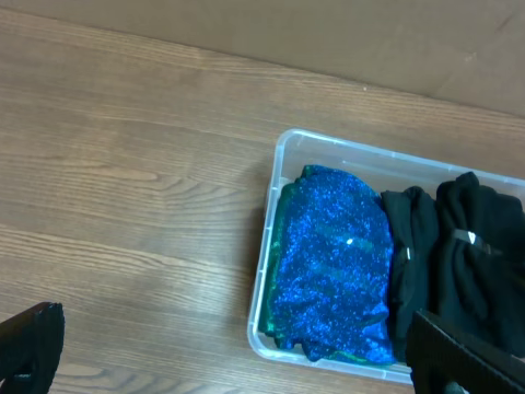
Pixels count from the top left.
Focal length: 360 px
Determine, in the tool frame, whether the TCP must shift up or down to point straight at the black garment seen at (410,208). down
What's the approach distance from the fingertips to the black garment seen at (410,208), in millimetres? 339
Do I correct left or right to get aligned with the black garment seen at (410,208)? right
